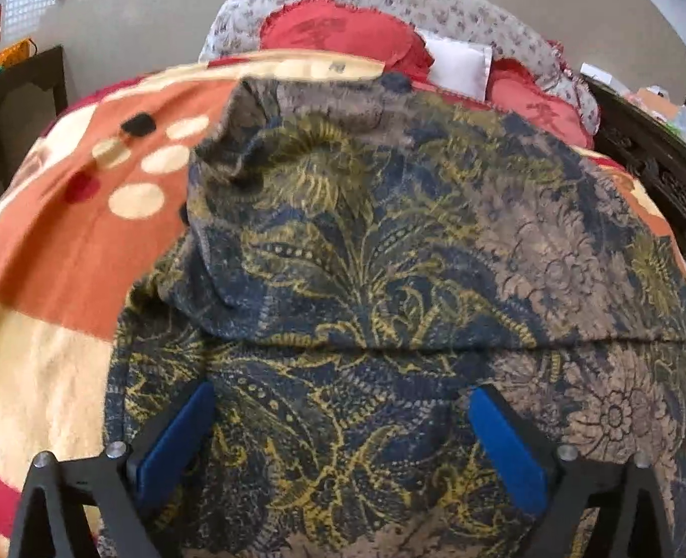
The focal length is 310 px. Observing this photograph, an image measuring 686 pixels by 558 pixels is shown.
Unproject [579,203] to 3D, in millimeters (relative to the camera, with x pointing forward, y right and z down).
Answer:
(202, 202, -68)

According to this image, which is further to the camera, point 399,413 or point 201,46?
point 201,46

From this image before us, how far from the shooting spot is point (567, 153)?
0.770ft

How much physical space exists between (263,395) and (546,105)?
3.343 feet

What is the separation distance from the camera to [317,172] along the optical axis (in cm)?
17.1

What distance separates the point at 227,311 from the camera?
0.400ft

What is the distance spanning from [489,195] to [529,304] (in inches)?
3.40

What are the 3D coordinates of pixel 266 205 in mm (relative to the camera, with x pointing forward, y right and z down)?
(162, -41, -41)

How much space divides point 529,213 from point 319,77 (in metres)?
0.232

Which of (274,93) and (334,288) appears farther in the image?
(274,93)

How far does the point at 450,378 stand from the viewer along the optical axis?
0.116m

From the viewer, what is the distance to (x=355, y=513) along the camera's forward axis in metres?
0.078

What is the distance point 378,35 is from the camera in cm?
52.0

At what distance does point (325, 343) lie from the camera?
0.119 meters

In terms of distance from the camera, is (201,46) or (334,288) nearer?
(334,288)

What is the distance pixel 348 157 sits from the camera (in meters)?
0.186

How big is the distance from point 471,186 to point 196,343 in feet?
0.632

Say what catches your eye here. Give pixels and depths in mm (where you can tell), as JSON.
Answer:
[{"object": "white pillow", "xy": [460, 65], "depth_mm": 616}, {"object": "floral quilt", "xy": [371, 287], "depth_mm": 141}, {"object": "dark cabinet", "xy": [6, 103]}]
